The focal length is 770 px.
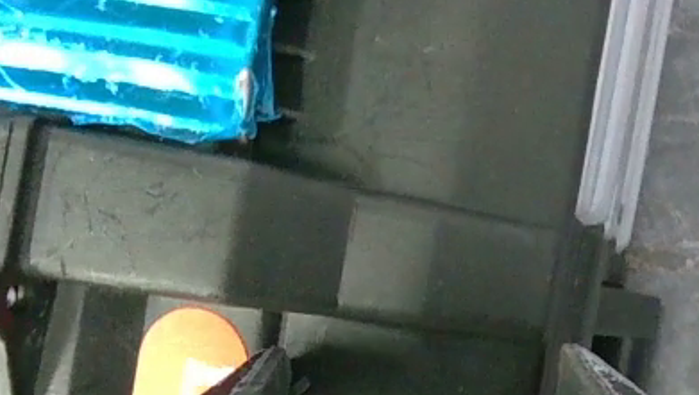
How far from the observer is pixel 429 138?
0.15 metres

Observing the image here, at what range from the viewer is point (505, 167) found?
0.15 m

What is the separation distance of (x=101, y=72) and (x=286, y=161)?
0.04 m

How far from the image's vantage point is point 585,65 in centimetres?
14.6

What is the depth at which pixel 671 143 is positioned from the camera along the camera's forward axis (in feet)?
0.95

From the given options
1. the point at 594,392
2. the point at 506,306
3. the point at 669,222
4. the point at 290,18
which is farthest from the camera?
the point at 669,222

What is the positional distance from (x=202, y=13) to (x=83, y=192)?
4.1cm

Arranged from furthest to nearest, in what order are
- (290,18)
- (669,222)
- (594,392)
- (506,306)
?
1. (669,222)
2. (290,18)
3. (506,306)
4. (594,392)

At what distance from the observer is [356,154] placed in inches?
6.13

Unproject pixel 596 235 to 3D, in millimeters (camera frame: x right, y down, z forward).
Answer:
(49, 7, 151)

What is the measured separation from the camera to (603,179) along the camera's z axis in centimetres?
15.1

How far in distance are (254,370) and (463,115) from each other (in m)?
0.06

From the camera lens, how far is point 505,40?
15.0 cm

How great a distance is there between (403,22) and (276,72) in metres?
0.03

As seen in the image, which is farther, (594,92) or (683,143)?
(683,143)

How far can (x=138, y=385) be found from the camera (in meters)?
0.17

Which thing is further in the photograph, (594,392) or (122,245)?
(122,245)

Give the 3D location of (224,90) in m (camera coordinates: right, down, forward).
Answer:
(-0.022, -0.019, 0.146)

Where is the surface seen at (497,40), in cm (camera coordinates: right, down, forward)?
(2.9, -3.0, 15.1)

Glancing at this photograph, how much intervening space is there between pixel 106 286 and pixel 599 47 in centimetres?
10.5

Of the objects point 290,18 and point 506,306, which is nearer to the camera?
point 506,306

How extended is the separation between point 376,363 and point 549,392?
0.03 m

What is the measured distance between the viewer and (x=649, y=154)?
0.29 metres
